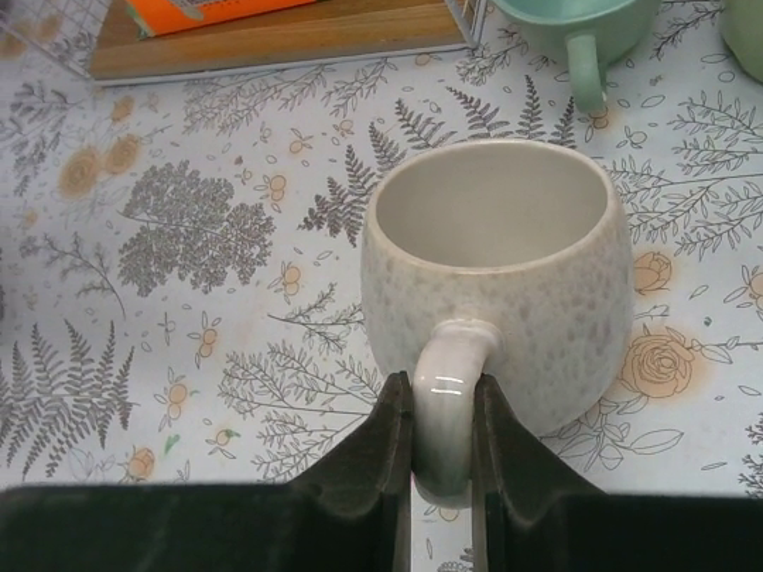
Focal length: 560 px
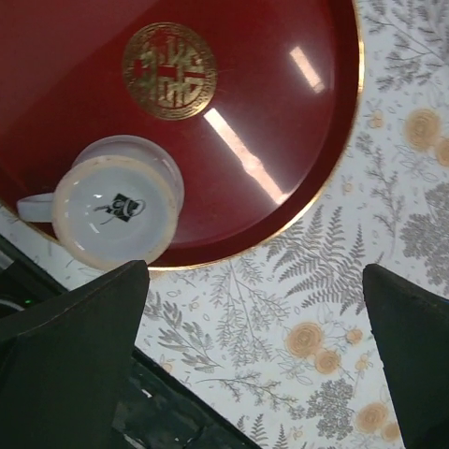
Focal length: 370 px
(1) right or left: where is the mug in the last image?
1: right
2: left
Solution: 2
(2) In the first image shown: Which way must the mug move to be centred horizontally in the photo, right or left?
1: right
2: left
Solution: 2
